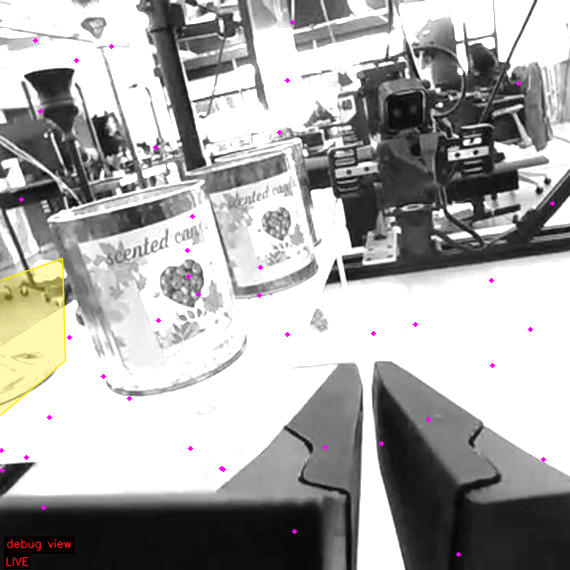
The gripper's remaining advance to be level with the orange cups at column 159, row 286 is 12 centimeters.
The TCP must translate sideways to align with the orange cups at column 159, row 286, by 8 centimeters to the left.
